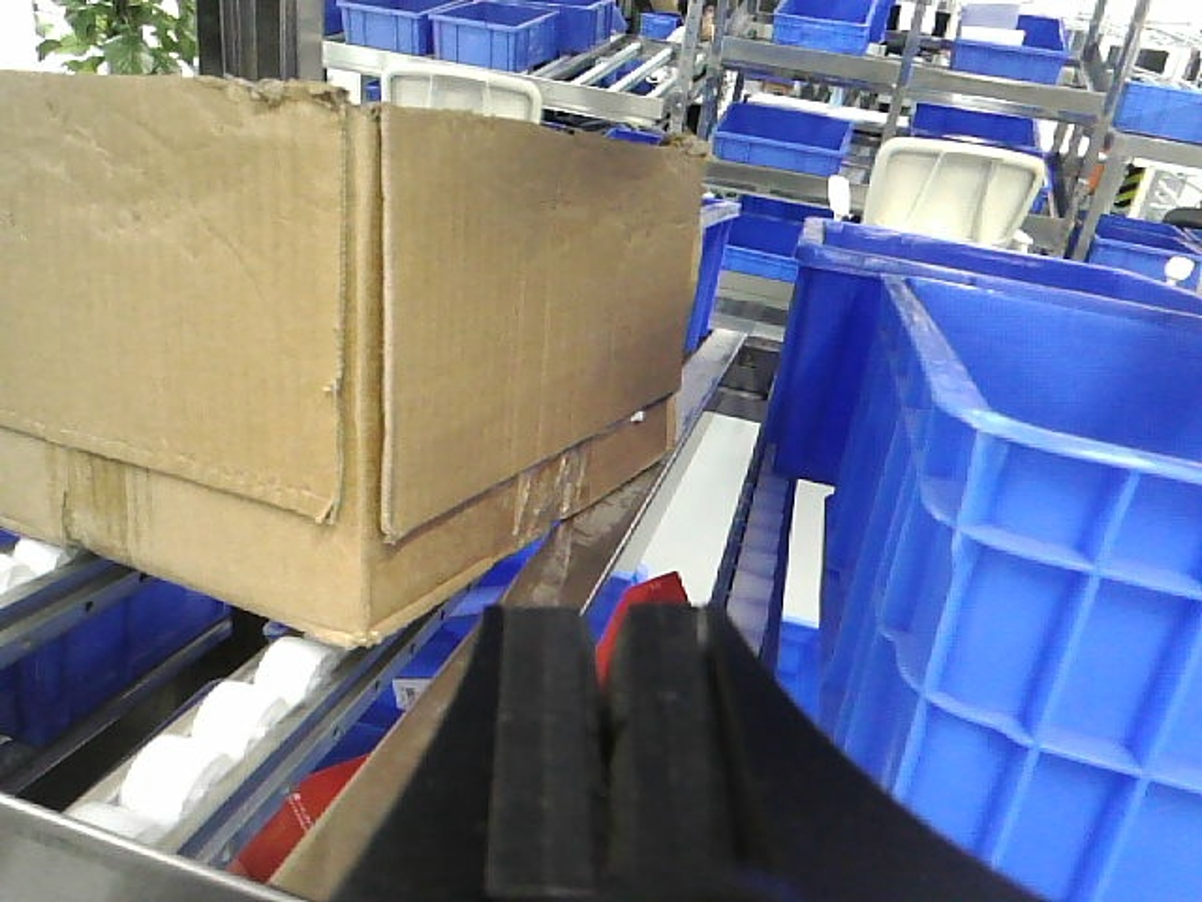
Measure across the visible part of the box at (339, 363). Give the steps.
Real size: about 19.9 cm
Opposite edges: (325, 639), (353, 106)
Apparent size = sqrt((353 - 325)^2 + (639 - 106)^2) = 534 px
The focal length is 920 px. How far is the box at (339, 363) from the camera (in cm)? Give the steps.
Distance from the camera = focal length * real size / apparent size = 920 * 19.9 / 534 = 34.3 cm
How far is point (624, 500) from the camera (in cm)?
55.1
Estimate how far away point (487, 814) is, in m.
0.077
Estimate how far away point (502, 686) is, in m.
0.096
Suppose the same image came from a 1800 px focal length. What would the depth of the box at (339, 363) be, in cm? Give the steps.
Distance from the camera = focal length * real size / apparent size = 1800 * 19.9 / 534 = 67.1 cm
